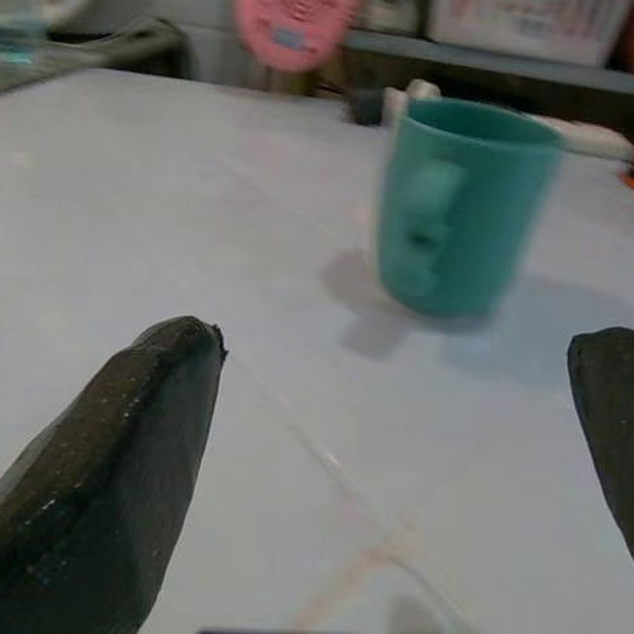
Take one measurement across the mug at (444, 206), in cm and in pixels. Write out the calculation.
Actual size: about 7.0 cm
Edge pixels: (383, 191), (530, 228)
Apparent size = sqrt((530 - 383)^2 + (228 - 191)^2) = 152 px
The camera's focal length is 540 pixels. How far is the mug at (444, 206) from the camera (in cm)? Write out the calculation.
Distance = focal length * actual size / apparent size = 540 * 7.0 / 152 = 24.9 cm
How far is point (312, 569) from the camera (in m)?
0.156
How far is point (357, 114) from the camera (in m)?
0.594
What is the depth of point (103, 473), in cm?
5.9
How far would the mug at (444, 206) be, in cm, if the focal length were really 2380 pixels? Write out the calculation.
Distance = focal length * actual size / apparent size = 2380 * 7.0 / 152 = 109.6 cm
